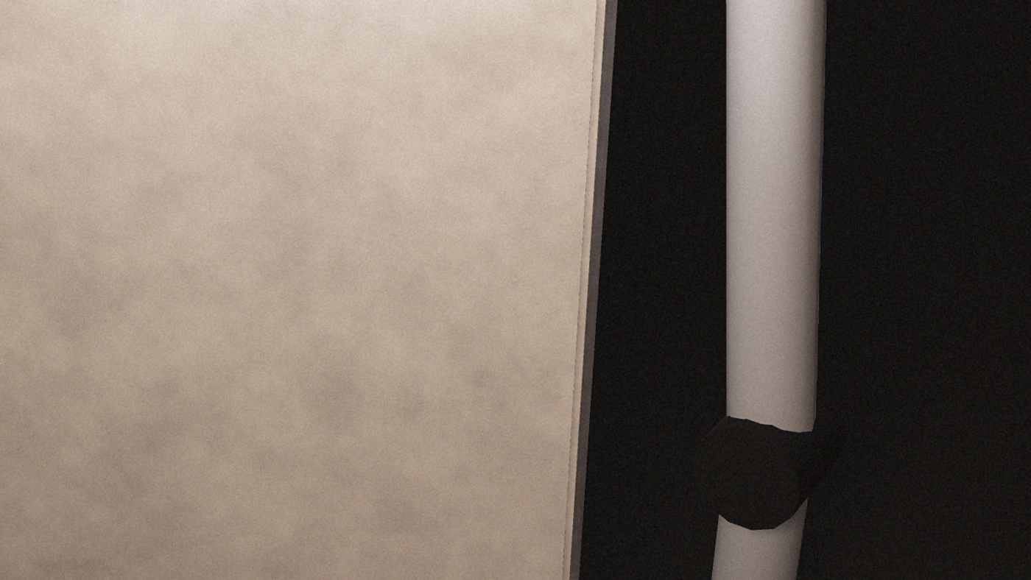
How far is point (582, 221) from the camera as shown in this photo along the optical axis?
3.063 feet

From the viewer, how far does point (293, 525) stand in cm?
106.1

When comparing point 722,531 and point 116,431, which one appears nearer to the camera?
point 116,431

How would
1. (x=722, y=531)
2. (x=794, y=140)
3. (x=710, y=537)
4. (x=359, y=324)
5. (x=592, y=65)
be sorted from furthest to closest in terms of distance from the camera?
1. (x=710, y=537)
2. (x=722, y=531)
3. (x=794, y=140)
4. (x=359, y=324)
5. (x=592, y=65)

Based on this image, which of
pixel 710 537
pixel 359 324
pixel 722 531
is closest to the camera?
pixel 359 324

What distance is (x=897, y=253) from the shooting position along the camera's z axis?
81.48 inches

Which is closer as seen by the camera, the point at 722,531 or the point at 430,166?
the point at 430,166

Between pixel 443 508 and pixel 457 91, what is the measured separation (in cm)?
29.9

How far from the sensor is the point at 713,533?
149.7 cm

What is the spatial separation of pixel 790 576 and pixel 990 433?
481 mm

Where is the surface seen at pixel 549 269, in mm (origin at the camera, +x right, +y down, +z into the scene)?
(21, -13, 951)

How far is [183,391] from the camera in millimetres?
1020

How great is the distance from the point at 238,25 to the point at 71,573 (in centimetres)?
44.0

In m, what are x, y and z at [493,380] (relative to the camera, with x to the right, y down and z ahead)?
(-0.014, 0.059, 0.992)

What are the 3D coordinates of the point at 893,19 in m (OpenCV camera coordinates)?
(0.739, -0.529, 3.009)

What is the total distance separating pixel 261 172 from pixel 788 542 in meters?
0.58

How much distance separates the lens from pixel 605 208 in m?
2.17

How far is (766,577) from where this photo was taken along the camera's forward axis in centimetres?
128.5

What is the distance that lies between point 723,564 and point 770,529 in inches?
2.48

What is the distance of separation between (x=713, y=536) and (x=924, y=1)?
194.2cm

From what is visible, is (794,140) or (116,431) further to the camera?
(794,140)

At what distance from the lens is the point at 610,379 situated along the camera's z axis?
1.75 meters

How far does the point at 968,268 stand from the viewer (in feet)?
6.68
